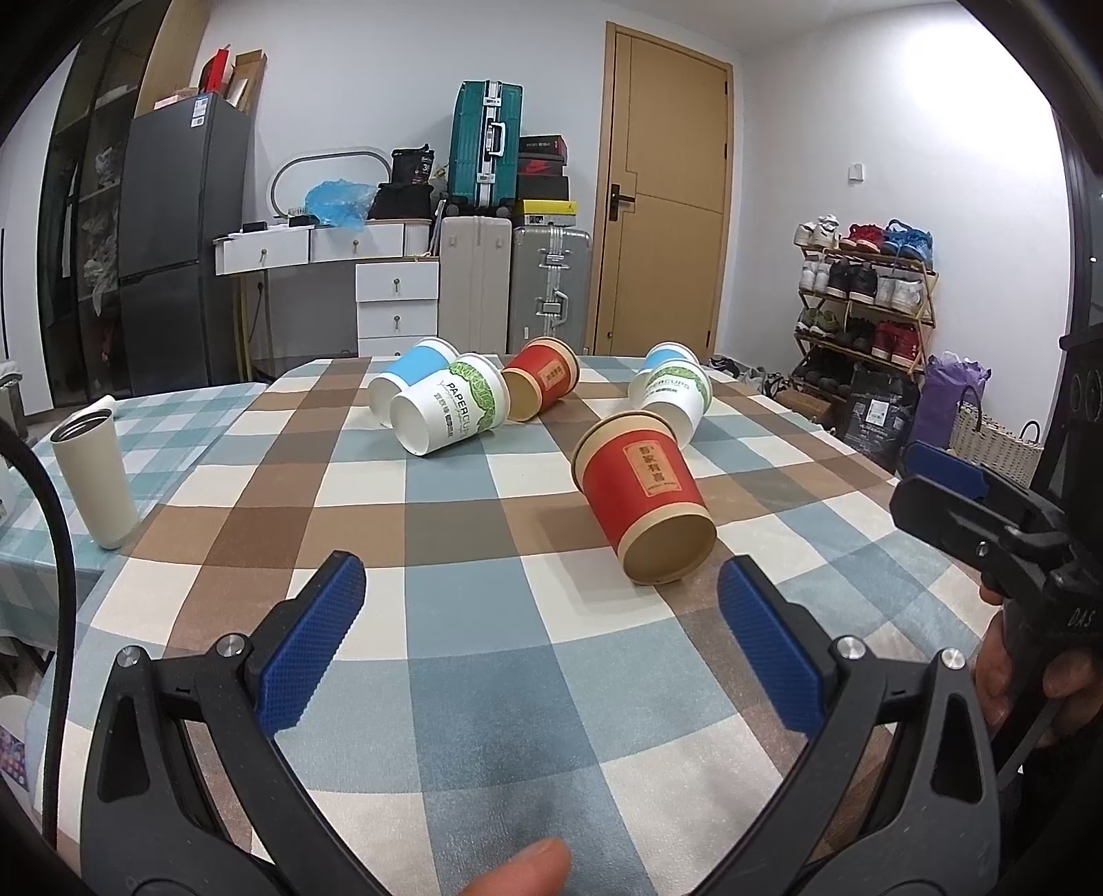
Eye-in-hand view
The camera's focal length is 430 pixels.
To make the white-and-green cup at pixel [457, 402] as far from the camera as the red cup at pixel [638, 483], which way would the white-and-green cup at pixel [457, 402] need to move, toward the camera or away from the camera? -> toward the camera
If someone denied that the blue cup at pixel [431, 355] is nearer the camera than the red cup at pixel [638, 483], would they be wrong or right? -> right
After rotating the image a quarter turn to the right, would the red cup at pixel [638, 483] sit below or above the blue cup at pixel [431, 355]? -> below
